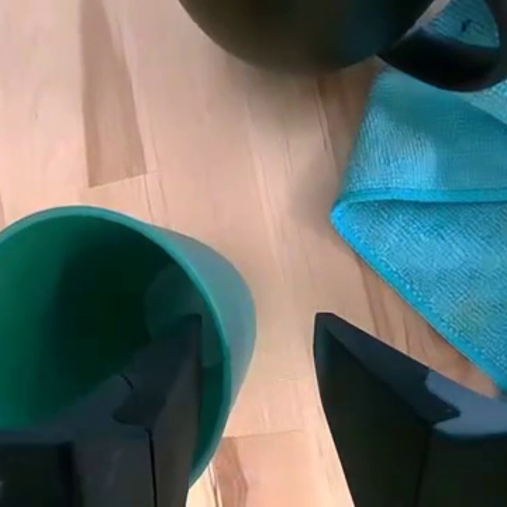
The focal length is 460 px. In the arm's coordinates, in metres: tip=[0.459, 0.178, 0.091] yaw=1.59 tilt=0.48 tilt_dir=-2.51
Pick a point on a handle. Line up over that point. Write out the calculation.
Handle: at (462, 68)
Spot straight below the gripper: (307, 304)
Error right in the image ≈ 0.053 m
Error up in the image ≈ 0.076 m
Image right, in the arm's axes = (cos(yaw), sin(yaw)) = (cos(1.59), sin(1.59)) = (-0.019, 1.000)
Image up, in the arm's axes = (-sin(yaw), cos(yaw)) = (-1.000, -0.019)
Move = error right · image right + error up · image up = 0.053 · (-0.019, 1.000) + 0.076 · (-1.000, -0.019) = (-0.077, 0.052) m
Target = tip + move = (0.459, 0.178) + (-0.077, 0.052) = (0.382, 0.230) m
Distance to move = √((-0.077)² + 0.052²) = 0.093 m
Already lined up (within 0.02 m)? 0.093 ≥ 0.02, so no
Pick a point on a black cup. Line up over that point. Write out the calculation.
Black cup: at (316, 35)
Spot straight below the gripper: (307, 304)
Error right in the image ≈ 0.011 m
Error up in the image ≈ 0.085 m
Image right, in the arm's axes = (cos(yaw), sin(yaw)) = (cos(1.59), sin(1.59)) = (-0.019, 1.000)
Image up, in the arm's axes = (-sin(yaw), cos(yaw)) = (-1.000, -0.019)
Move = error right · image right + error up · image up = 0.011 · (-0.019, 1.000) + 0.085 · (-1.000, -0.019) = (-0.085, 0.009) m
Target = tip + move = (0.459, 0.178) + (-0.085, 0.009) = (0.374, 0.187) m
Distance to move = √((-0.085)² + 0.009²) = 0.085 m
Already lined up (within 0.02 m)? 0.085 ≥ 0.02, so no
